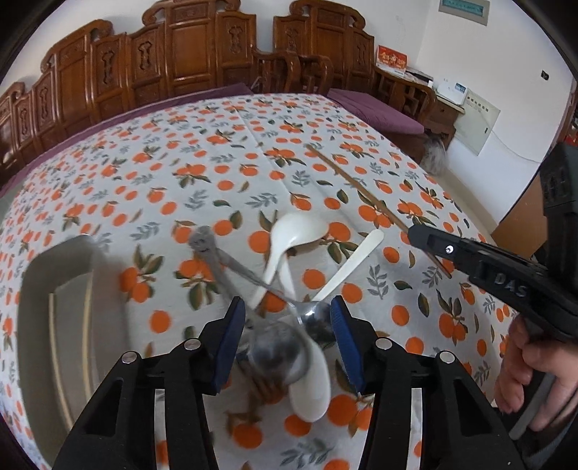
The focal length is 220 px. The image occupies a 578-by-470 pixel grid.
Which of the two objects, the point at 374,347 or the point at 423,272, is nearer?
the point at 374,347

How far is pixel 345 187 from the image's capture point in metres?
0.289

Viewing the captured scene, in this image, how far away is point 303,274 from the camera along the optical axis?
0.660ft

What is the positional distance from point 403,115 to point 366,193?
1007mm

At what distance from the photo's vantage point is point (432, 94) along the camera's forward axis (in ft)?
2.514

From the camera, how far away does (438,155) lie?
4.205 ft

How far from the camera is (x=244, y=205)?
0.246 metres

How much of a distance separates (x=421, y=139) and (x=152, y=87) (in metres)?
1.428

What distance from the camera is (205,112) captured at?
42.1 centimetres

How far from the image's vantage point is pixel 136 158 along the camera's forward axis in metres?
0.295

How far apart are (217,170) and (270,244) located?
0.144m

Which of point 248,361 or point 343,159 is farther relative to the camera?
point 343,159

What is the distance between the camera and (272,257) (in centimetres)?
18.9

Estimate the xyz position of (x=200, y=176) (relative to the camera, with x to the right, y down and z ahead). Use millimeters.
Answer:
(-118, -92, 271)

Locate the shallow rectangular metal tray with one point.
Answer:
(39, 289)

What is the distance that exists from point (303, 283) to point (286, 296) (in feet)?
0.070

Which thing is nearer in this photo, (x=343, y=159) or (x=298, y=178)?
(x=298, y=178)

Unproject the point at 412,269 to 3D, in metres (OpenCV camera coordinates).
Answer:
(0.137, 0.026, 0.217)
